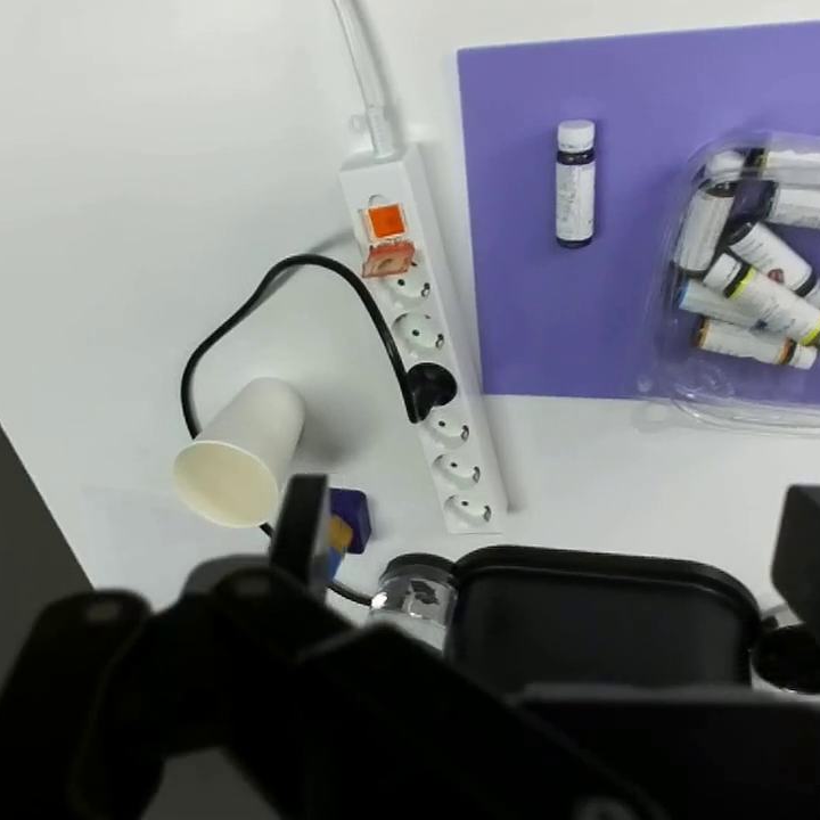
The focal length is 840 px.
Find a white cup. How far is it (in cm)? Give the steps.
Position in the image: (264, 427)
Endpoints: (197, 514), (304, 404)
Size in the image = sqrt((304 - 197)**2 + (514 - 404)**2) = 153 px
Actual size ~ 13.0 cm
Distance = focal length * actual size / size in the image = 840 * 13.0 / 153 = 71.4 cm
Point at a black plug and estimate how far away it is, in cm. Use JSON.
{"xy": [429, 385], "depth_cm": 62.6}
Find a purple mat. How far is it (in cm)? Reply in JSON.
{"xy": [546, 329], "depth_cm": 62.6}
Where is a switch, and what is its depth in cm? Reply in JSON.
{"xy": [385, 219], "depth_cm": 56.1}
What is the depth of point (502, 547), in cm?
77.6
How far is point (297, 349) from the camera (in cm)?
69.1
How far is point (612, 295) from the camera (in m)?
0.60
